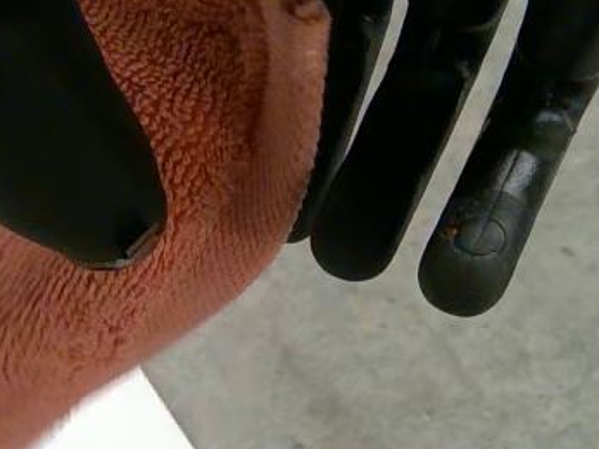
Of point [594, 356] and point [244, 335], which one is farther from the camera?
Point [244, 335].
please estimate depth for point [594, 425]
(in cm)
63.7 cm.
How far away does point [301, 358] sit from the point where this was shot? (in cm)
71.9 cm.
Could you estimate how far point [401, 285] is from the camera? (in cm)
69.0 cm.
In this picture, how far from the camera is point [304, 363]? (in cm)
71.9 cm.
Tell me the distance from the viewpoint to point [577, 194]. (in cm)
64.4 cm.
